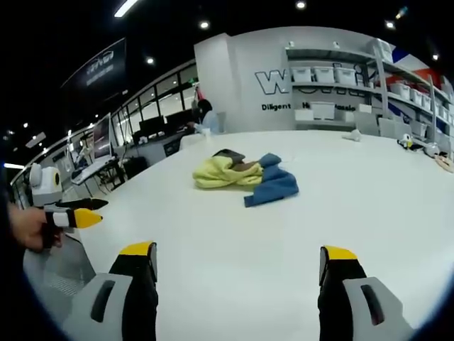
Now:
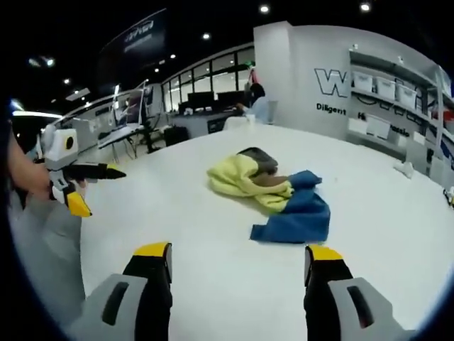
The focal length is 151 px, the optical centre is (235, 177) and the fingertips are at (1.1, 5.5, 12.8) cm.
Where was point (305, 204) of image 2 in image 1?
[275, 174]
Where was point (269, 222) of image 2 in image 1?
[254, 191]
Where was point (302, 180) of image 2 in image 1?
[267, 160]
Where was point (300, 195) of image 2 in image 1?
[269, 170]
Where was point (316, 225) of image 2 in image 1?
[288, 184]
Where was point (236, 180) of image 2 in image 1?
[218, 174]
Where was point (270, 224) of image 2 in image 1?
[256, 192]
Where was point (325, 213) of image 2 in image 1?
[292, 177]
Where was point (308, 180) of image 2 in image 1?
[271, 159]
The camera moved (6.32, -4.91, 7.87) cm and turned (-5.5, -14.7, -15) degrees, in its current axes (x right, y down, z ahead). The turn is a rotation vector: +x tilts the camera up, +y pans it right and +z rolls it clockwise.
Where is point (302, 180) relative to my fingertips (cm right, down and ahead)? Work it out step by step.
Same point in image 1: (267, 160)
Lens distortion: small
Corrected for the turn = (267, 160) rotated by (5.5, 14.7, 15) degrees = (317, 158)
Parallax in y = 158 - 180 = -22 px
Pixels from centre = 158 - 177 = -19 px
Depth = (focal length * move down - pixels from centre * move ahead) / parallax = (151 * (-4.91) - (-19) * 7.87) / (-22) = (-741.41 - (-149.53)) / (-22) = -591.88 / (-22) = 26.9 cm
Right of the camera ≈ 12.9 cm
Down from the camera ≈ 0.6 cm
From the fingertips = (right, down, depth) - fingertips = (12.9, 0.6, 26.9) - (1.1, 5.5, 12.8) = (11.8, -4.9, 14.1) cm
Is that point where the fingertips would close? no
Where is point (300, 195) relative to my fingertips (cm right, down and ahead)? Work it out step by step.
Same point in image 1: (269, 170)
Lens distortion: too large to triangulate
Estimated depth ≈ 25.0 cm
Right of the camera ≈ 11.7 cm
Down from the camera ≈ 3.2 cm
From the fingertips = (right, down, depth) - fingertips = (11.7, 3.2, 25.0) - (1.1, 5.5, 12.8) = (10.6, -2.3, 12.2) cm
Is that point where the fingertips would close? no
